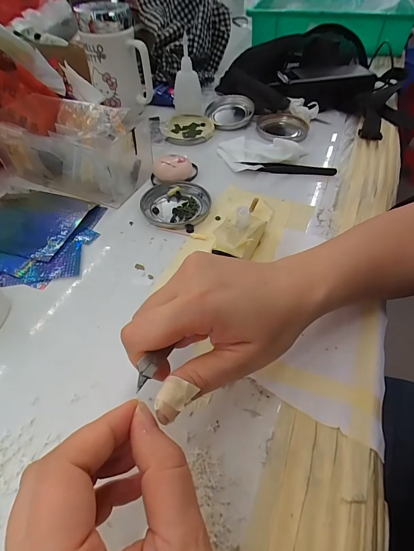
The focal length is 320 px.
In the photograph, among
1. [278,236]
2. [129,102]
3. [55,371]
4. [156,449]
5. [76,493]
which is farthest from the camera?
[129,102]

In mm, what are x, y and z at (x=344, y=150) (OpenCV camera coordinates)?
(197, -180, 455)

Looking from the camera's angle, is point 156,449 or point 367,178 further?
point 367,178

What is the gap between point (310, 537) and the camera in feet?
0.565

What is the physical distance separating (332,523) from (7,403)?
0.223 m

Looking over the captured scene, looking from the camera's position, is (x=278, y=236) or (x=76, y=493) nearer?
(x=76, y=493)

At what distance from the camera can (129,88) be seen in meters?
0.481

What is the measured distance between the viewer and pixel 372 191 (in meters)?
0.382

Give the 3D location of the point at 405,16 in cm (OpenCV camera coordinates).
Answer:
(40.9, -53.6, 65.2)

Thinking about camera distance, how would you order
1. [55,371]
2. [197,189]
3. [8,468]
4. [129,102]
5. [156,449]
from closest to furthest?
[156,449], [8,468], [55,371], [197,189], [129,102]

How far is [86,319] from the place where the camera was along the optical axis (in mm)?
271

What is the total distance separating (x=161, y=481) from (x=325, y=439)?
126mm

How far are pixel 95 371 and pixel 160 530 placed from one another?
0.469 feet

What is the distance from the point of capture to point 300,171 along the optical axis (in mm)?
413

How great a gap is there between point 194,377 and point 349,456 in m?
0.119

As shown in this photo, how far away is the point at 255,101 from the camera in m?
0.521

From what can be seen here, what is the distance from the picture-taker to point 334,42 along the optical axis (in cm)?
57.7

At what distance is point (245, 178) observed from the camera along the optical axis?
416 millimetres

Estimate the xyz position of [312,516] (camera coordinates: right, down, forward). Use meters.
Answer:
(0.059, 0.135, 0.178)

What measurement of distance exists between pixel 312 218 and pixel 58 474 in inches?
12.92

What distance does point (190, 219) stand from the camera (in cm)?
35.2

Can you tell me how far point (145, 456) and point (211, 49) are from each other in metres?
0.681
